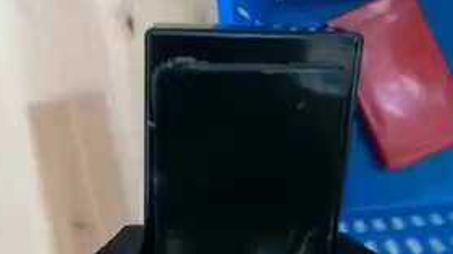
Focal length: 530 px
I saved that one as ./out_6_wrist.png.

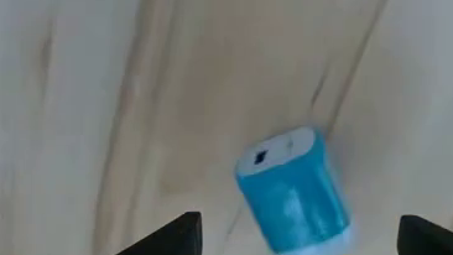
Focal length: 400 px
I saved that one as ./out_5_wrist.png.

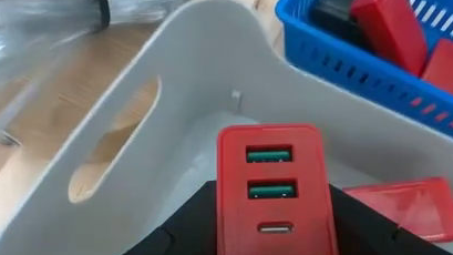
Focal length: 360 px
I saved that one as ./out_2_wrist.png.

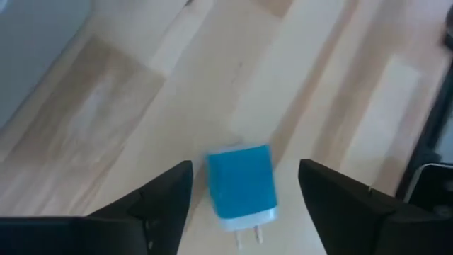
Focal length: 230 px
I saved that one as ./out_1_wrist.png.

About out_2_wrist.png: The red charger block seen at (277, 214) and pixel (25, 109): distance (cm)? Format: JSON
{"answer_cm": 12.5}
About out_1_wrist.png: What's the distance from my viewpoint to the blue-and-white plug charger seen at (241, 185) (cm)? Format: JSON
{"answer_cm": 11.4}
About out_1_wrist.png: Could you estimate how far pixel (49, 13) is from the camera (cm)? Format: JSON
{"answer_cm": 12.4}
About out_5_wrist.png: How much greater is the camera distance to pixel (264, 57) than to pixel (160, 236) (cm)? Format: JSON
{"answer_cm": 4.7}
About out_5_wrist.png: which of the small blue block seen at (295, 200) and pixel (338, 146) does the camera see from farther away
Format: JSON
{"answer": "pixel (338, 146)"}
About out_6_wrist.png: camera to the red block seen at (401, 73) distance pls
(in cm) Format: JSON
{"answer_cm": 19.8}
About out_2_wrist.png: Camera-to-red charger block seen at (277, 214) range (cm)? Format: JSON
{"answer_cm": 8.5}
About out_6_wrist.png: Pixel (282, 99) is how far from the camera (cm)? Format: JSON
{"answer_cm": 8.4}
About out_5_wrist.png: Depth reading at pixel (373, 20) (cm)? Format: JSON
{"answer_cm": 13.1}
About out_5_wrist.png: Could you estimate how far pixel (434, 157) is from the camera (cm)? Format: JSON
{"answer_cm": 14.2}
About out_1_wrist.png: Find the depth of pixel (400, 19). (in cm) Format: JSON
{"answer_cm": 18.7}
